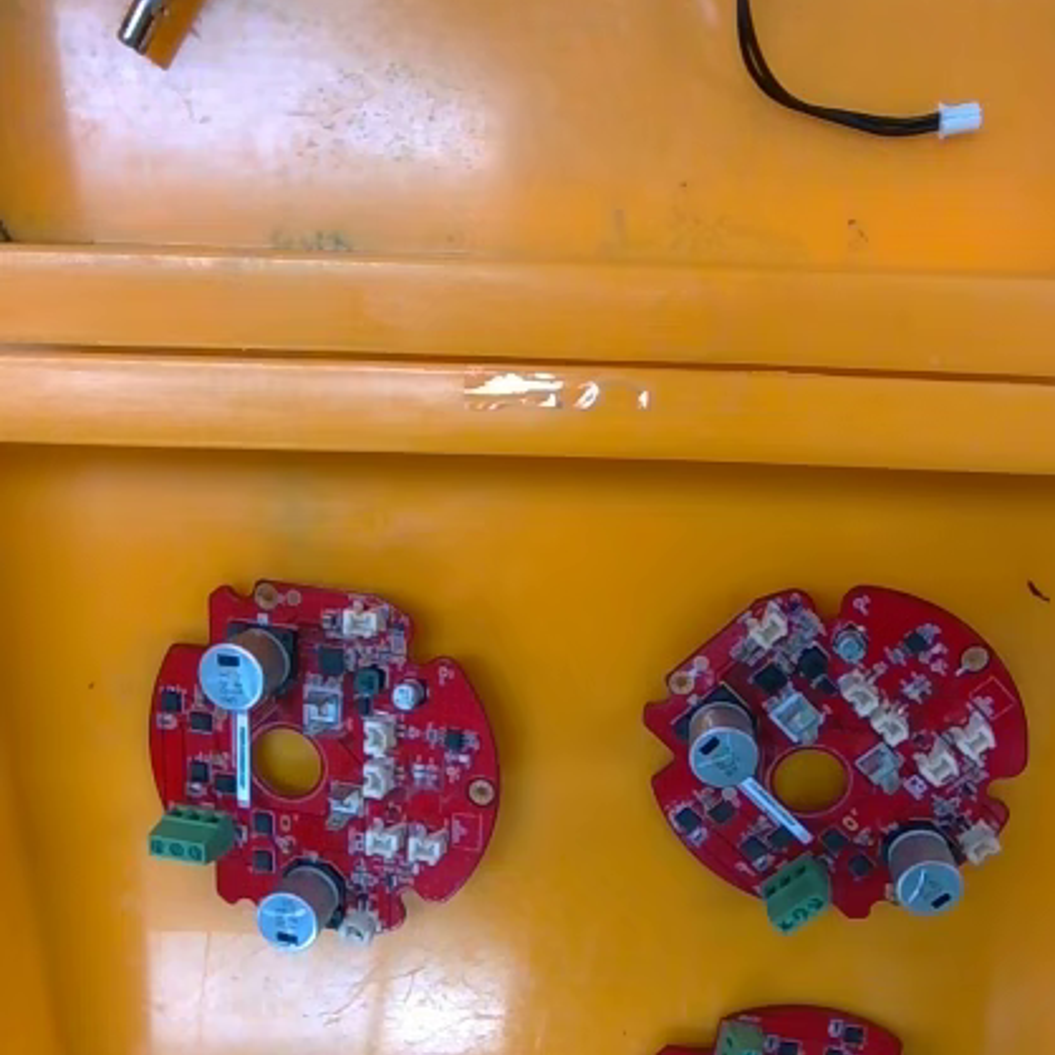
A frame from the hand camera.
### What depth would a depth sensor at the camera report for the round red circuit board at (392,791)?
~245 mm

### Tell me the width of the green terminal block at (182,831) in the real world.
~19 mm

